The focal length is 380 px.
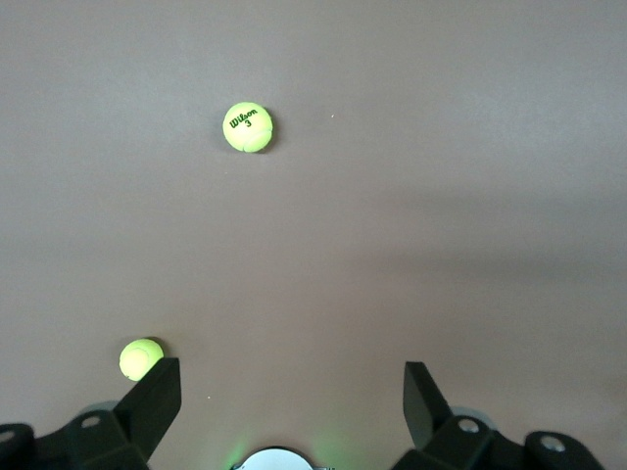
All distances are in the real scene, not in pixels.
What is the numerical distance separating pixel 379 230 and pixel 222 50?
0.36 meters

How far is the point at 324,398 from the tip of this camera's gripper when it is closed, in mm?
563

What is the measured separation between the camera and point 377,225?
60.4 cm

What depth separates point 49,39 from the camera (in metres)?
0.55

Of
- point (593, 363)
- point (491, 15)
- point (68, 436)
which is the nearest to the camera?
point (68, 436)

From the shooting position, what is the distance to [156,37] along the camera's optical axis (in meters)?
0.55

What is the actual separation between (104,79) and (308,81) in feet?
1.00

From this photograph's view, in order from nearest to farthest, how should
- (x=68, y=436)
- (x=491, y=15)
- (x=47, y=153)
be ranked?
(x=68, y=436)
(x=491, y=15)
(x=47, y=153)

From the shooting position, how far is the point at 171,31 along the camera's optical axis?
545 mm

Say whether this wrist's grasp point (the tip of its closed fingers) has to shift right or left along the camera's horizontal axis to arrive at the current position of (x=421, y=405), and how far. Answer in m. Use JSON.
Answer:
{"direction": "right", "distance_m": 0.045}

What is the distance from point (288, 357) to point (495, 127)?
50.0 cm

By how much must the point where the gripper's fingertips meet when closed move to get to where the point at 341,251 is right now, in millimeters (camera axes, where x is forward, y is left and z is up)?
(451, -50, 43)

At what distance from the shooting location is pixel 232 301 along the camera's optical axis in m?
0.64

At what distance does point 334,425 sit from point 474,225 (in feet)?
1.42

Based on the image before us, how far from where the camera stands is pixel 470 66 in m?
0.55

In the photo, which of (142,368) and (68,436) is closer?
(68,436)

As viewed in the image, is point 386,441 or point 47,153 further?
point 386,441

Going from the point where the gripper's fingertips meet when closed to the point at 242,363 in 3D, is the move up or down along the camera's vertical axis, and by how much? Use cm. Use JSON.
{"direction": "down", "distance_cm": 15.8}

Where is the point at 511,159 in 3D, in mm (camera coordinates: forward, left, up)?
(575, -298, 122)

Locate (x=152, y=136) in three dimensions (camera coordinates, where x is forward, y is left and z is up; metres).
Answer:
(0.580, 0.252, 0.158)

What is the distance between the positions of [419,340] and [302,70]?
0.47m

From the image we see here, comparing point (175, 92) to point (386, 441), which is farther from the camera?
point (386, 441)

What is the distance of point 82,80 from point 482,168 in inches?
24.34

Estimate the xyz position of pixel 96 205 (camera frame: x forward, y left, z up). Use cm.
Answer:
(60.8, 35.5, 5.5)

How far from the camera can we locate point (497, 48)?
539 mm

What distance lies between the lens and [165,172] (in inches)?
23.34

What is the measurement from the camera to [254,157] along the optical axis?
1.915 ft
